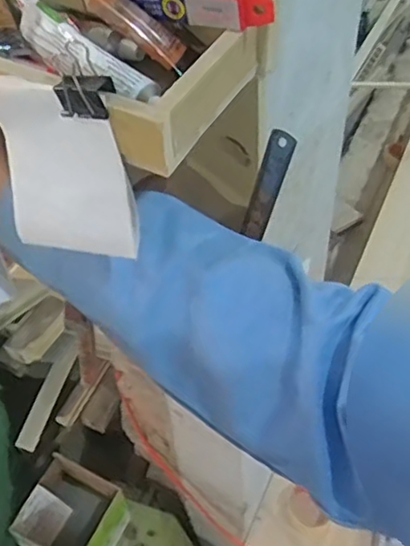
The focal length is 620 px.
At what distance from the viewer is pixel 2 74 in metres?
0.33

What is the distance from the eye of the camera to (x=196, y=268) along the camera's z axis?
1.339 ft

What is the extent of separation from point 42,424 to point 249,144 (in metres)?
1.06

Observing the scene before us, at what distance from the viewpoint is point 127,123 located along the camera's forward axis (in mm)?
312

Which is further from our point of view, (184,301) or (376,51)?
(376,51)

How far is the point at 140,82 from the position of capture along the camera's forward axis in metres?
0.33

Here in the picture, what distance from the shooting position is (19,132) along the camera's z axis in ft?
1.14

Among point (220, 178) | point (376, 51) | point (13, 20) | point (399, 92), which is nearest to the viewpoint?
point (13, 20)

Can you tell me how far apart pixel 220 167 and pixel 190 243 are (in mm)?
81

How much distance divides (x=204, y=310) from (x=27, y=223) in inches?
4.90

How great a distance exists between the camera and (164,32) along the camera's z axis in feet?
1.17

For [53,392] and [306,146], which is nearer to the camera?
[306,146]

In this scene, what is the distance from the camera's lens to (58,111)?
32.9 cm

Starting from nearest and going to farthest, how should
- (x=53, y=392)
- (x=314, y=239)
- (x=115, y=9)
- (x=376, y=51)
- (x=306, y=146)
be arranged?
1. (x=115, y=9)
2. (x=306, y=146)
3. (x=314, y=239)
4. (x=53, y=392)
5. (x=376, y=51)

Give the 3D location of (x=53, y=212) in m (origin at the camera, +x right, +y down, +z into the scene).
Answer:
(-0.092, -0.037, 0.373)

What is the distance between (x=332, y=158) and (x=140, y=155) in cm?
54.8

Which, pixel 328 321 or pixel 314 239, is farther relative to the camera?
pixel 314 239

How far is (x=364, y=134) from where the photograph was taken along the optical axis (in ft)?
7.01

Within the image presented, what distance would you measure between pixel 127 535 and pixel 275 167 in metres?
0.96

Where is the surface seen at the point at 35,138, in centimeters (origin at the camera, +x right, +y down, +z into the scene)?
(-9.7, -7.7, 34.6)

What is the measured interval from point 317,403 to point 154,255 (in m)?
0.14

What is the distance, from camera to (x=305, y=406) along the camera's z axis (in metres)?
0.40

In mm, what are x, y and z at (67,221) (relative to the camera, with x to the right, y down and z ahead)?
(-84, -32, 374)
